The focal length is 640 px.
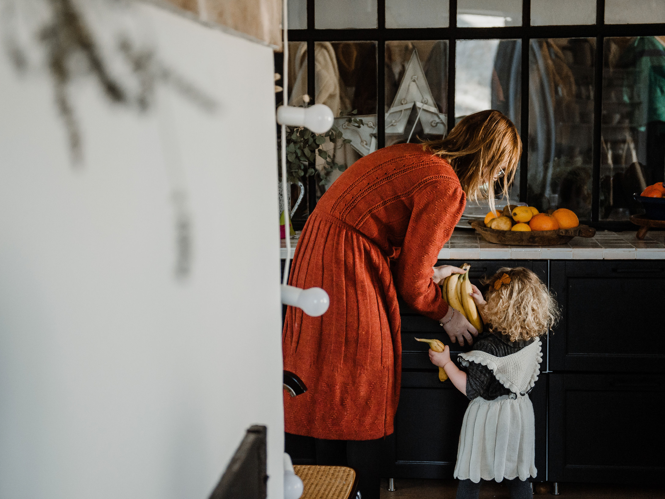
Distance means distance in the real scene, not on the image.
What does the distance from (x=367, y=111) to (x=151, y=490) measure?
2.47 meters

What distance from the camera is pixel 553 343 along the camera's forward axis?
2223 millimetres

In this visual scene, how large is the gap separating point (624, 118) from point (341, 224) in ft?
5.38

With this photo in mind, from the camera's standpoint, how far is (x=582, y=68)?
2.61 metres

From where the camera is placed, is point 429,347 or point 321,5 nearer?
point 429,347

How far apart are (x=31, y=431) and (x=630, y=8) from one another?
282 cm

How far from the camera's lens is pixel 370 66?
2697 mm

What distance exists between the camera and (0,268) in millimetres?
322

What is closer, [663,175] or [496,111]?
[496,111]

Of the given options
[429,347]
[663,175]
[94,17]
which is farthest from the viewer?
[663,175]

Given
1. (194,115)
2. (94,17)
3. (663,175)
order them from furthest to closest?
(663,175) > (194,115) > (94,17)

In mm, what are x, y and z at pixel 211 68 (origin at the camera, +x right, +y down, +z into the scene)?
(-75, -112, 398)

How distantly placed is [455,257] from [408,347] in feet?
1.19

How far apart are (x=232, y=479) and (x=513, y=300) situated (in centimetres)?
161

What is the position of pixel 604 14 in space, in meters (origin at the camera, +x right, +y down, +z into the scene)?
(1.10, -0.95, 2.59)

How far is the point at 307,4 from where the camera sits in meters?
2.66

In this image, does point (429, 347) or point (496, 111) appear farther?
point (429, 347)

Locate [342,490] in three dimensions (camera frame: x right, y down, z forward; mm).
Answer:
(16, 399, 1062)

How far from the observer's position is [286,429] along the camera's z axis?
1694 mm

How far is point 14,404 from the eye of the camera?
1.11 feet

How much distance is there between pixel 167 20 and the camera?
36 cm

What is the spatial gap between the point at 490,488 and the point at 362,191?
142 cm

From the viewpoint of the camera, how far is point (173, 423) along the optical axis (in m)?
0.39
